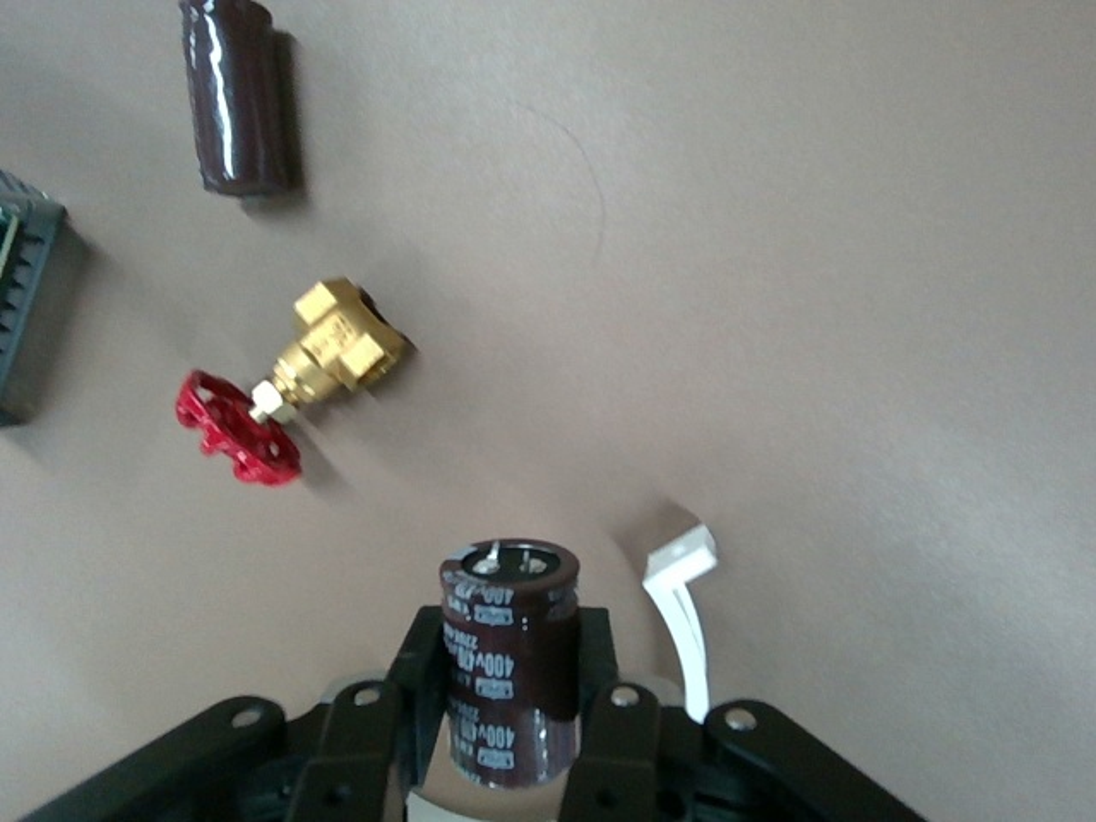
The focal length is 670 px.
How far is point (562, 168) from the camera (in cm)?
23.4
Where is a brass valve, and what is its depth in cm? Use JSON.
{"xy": [300, 375], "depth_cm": 23.4}
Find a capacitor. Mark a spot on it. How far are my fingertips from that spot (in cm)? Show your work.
Where the fingertips would meet: at (511, 669), depth ~ 16.4 cm
Capacitor: at (509, 658), depth ~ 13.2 cm
Ahead = object depth - fingertip depth = 13.2 - 16.4 = -3.2 cm
Right of the fingertips ~ 0.2 cm
Down from the fingertips ~ -1.4 cm
Straight-line distance = sqrt(ahead**2 + right**2 + down**2) = sqrt((-3.2)**2 + 0.2**2 + (-1.4)**2) = 3.5 cm
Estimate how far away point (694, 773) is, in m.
0.106
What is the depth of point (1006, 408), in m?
0.222
